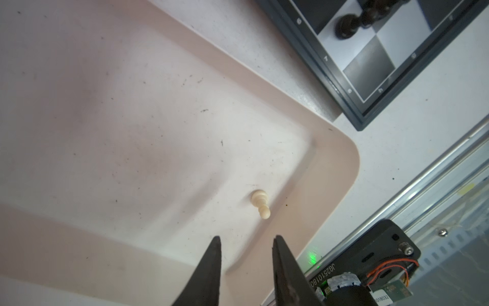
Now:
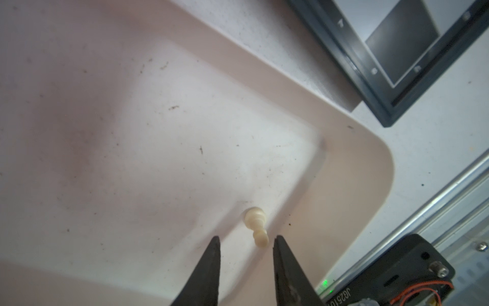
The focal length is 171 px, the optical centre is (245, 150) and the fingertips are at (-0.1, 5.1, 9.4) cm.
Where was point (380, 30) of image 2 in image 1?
[353, 63]
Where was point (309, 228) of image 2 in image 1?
[301, 206]
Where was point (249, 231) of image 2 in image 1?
[255, 208]
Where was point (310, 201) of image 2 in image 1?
[302, 186]
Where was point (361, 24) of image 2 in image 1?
[339, 59]
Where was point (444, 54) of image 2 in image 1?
[399, 81]
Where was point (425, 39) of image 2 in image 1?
[385, 70]
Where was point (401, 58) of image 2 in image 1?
[368, 82]
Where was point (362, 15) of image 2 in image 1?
[340, 53]
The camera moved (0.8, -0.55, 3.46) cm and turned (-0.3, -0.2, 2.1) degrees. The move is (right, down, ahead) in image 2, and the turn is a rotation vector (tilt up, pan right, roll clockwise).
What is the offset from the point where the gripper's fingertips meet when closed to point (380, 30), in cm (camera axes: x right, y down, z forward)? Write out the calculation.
In image 1: (353, 63)
Lens distortion: small
Corrected for the turn = (353, 63) rotated by (0.3, 0.2, -2.1) degrees = (351, 58)
Parallax in x = 351 - 380 = -29 px
Pixels from centre = 351 - 245 = 106 px
Depth = (focal length * move right - pixels from centre * move ahead) / parallax = (171 * 0.8 - 106 * 3.46) / (-29) = (136.8 - 366.76) / (-29) = -229.96 / (-29) = 7.9 cm
Right of the camera: about 6.3 cm
Down from the camera: about -5.2 cm
From the fingertips = (right, down, depth) - fingertips = (6.3, -5.2, 7.9) - (-0.1, 5.1, 9.4) = (6.4, -10.3, -1.5) cm
Between the fingers? no
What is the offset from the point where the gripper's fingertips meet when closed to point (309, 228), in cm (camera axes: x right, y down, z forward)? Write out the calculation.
In image 1: (301, 206)
Lens distortion: small
Corrected for the turn = (301, 206) rotated by (0.3, 0.2, -2.1) degrees = (304, 203)
Parallax in y = 203 - 228 = -25 px
Pixels from centre = 203 - 150 = 53 px
Depth = (focal length * move down - pixels from centre * move ahead) / parallax = (171 * (-0.55) - 53 * 3.46) / (-25) = (-94.05 - 183.38) / (-25) = -277.43 / (-25) = 11.1 cm
Right of the camera: about 4.2 cm
Down from the camera: about 4.7 cm
From the fingertips = (right, down, depth) - fingertips = (4.2, 4.7, 11.1) - (-0.1, 5.1, 9.4) = (4.3, -0.4, 1.7) cm
Between the fingers? no
